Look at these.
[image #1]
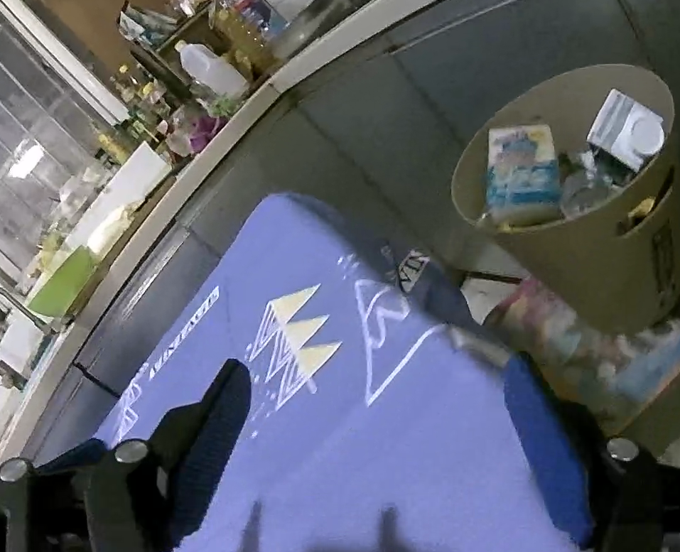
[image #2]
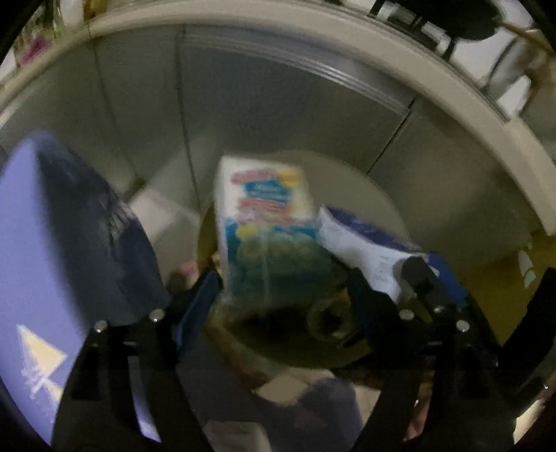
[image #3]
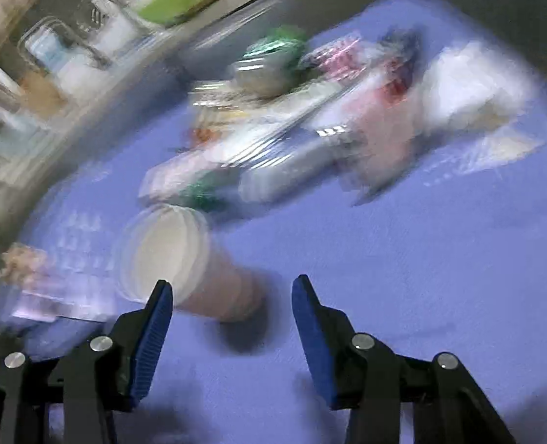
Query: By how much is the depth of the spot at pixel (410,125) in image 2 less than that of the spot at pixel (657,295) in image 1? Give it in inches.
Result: 4.2 inches.
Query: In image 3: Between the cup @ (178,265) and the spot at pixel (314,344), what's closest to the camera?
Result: The spot at pixel (314,344).
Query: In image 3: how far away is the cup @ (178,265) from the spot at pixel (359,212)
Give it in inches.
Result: 5.5 inches.
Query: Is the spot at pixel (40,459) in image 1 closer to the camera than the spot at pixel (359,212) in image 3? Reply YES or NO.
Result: NO.
